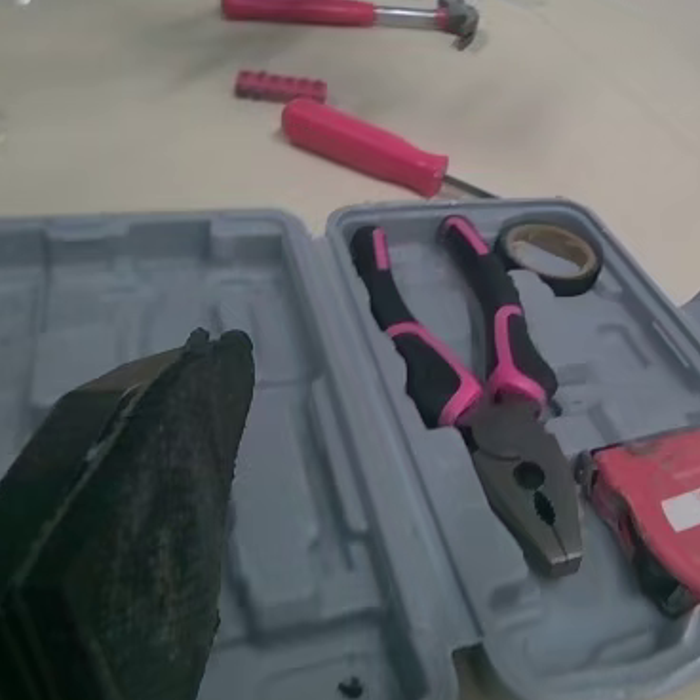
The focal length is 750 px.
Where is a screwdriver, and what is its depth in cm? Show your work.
Pixel: (326, 130)
Opposite edges: (378, 177), (396, 135)
Size in pixels = sqrt((396 - 378)**2 + (177 - 135)**2) = 46 px
True size ~ 2.2 cm
Distance from the camera = focal length * true size / size in pixels = 750 * 2.2 / 46 = 35.9 cm
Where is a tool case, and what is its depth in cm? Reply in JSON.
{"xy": [373, 565], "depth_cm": 18.7}
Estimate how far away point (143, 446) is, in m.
0.067
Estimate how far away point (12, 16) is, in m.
0.424
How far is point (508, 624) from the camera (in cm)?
18.2
